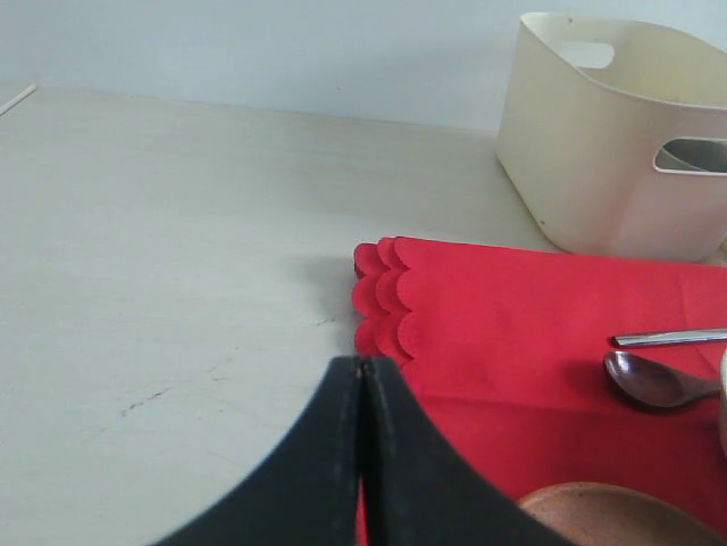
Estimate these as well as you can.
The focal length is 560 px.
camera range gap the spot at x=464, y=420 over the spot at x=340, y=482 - 24.9 centimetres
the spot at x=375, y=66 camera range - 64.0 centimetres
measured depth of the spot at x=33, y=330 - 35.5 centimetres
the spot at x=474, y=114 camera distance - 67.0 centimetres
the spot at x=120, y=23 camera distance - 62.1 centimetres
